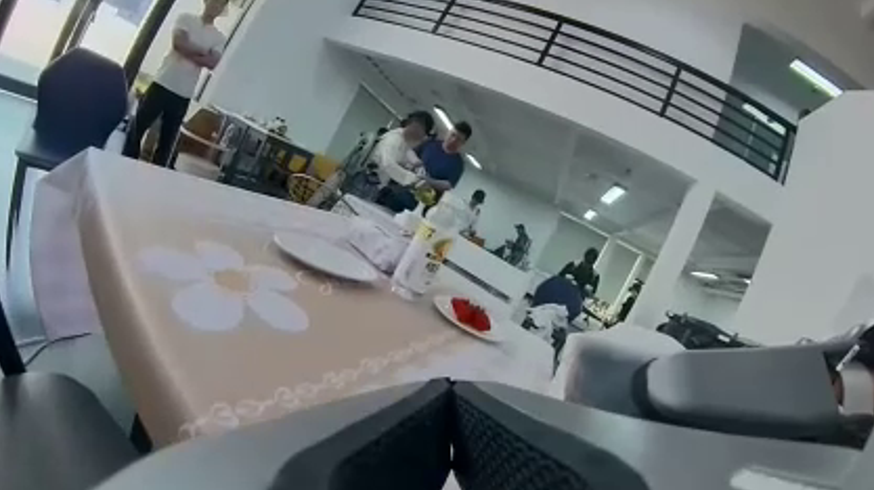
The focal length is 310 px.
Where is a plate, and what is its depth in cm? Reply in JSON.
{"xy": [334, 258], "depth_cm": 49.6}
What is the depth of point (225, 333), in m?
0.211
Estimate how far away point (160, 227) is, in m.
0.279
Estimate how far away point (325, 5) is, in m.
3.783
